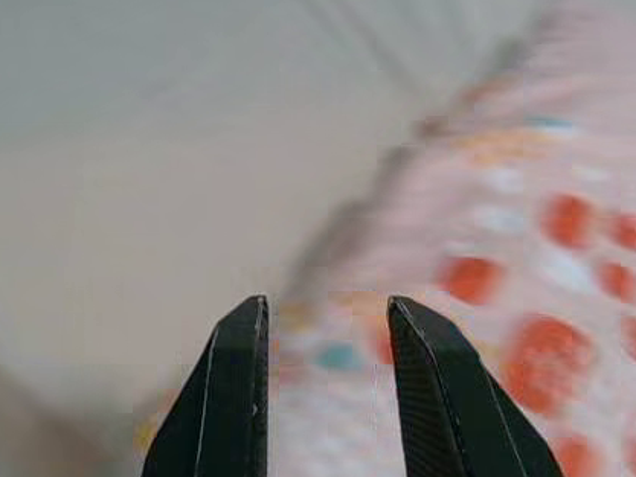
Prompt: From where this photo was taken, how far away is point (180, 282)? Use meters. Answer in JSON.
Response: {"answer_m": 0.446}

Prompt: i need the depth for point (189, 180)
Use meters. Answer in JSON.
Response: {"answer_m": 0.502}

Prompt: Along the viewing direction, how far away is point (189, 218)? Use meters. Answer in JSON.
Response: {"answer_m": 0.479}

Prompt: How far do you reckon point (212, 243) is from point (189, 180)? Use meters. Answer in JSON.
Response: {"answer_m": 0.065}

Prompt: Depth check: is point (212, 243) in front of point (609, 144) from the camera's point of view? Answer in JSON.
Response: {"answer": false}

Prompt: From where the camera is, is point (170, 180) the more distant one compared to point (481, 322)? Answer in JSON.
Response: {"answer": true}

